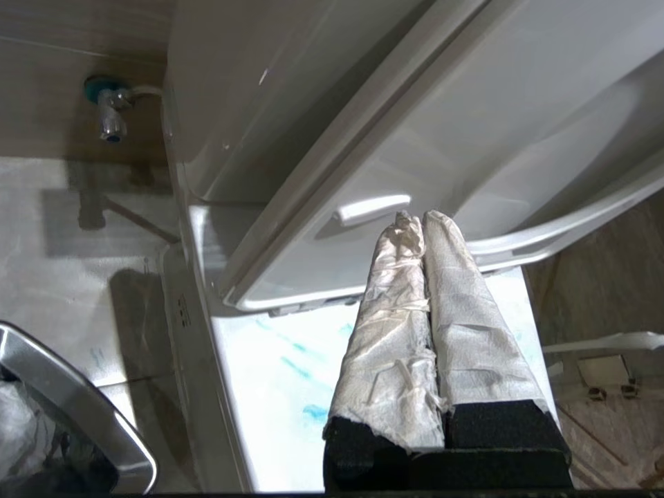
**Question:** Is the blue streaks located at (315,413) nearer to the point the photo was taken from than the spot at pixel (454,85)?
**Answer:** no

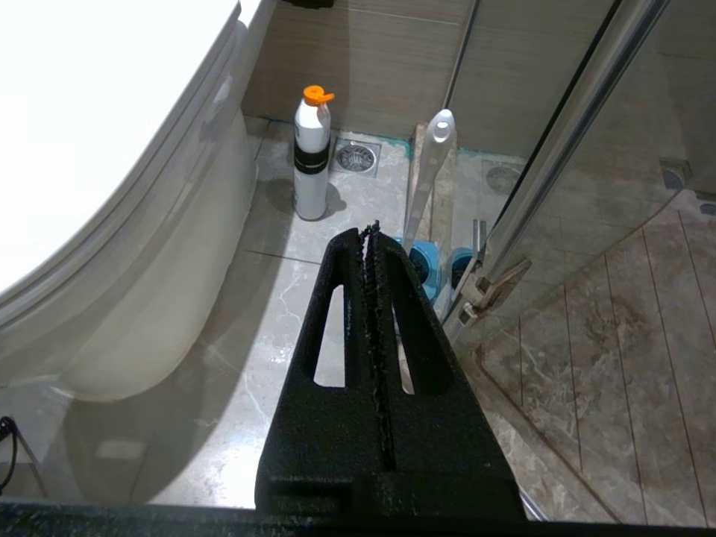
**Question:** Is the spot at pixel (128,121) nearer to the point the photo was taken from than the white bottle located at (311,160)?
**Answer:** yes

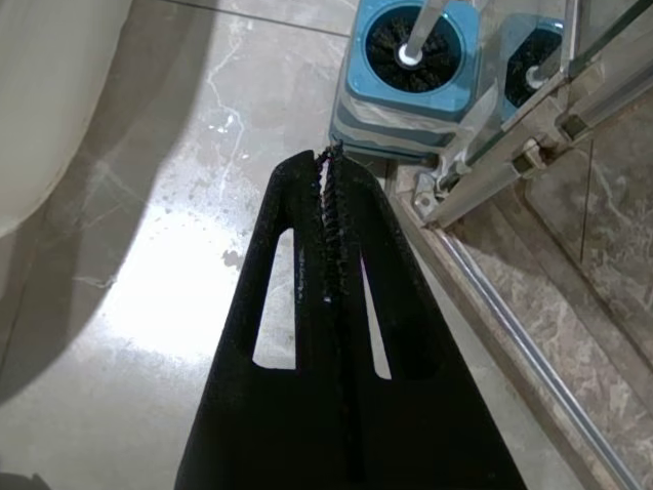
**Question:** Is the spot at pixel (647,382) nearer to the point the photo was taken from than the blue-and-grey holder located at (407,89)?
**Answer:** no

